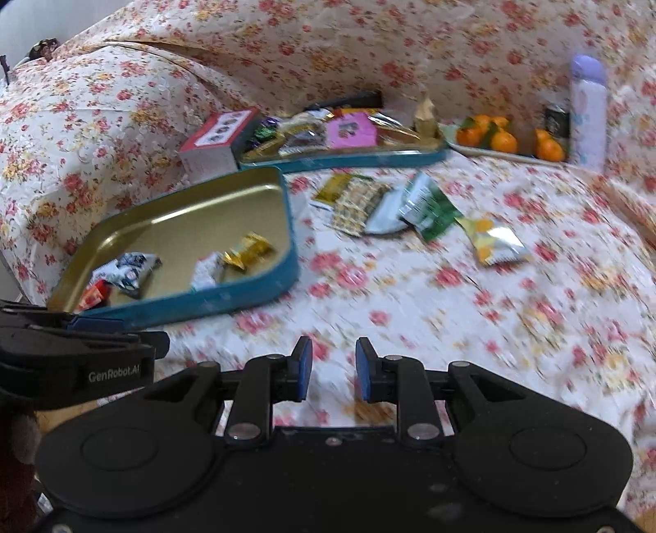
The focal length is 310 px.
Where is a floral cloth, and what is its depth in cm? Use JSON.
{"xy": [94, 124], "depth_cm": 30.8}
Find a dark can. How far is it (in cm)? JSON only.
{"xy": [556, 117], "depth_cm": 35.2}
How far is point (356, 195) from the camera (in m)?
0.304
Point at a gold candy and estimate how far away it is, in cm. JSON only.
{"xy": [253, 245], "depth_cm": 28.8}
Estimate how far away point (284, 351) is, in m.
0.213
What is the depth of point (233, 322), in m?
0.240
